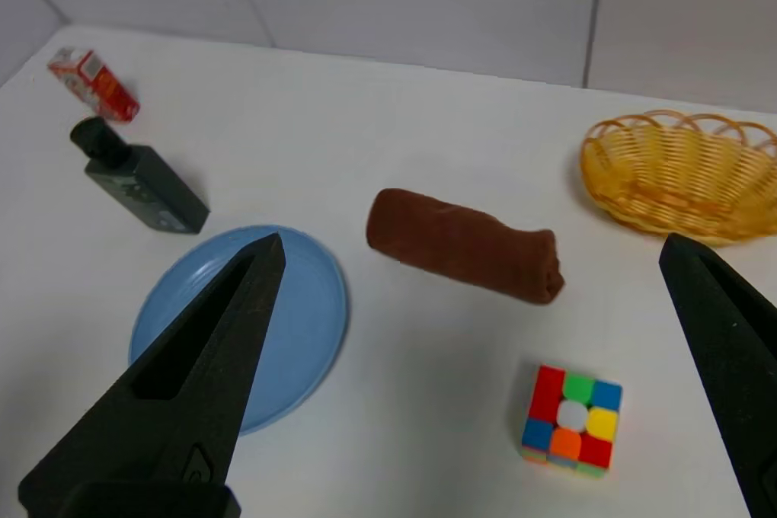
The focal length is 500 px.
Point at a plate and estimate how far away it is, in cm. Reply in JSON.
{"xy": [307, 325], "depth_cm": 43.8}
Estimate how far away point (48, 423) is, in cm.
43.7
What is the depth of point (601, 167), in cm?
43.4
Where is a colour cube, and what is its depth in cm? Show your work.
Location: (574, 407)
Opposite edges: (528, 410), (614, 431)
Apparent size = √((614 - 528)² + (431 - 410)²) = 89 px
Real size ≈ 5.4 cm
Depth = focal length × real size / apparent size = 500 × 5.4 / 89 = 30.3 cm
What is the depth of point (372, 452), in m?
0.38
